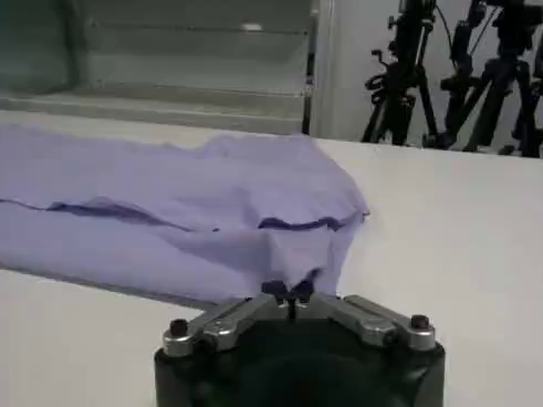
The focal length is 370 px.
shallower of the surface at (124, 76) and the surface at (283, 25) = surface at (283, 25)
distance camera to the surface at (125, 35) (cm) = 135
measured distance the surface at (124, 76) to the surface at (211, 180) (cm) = 121
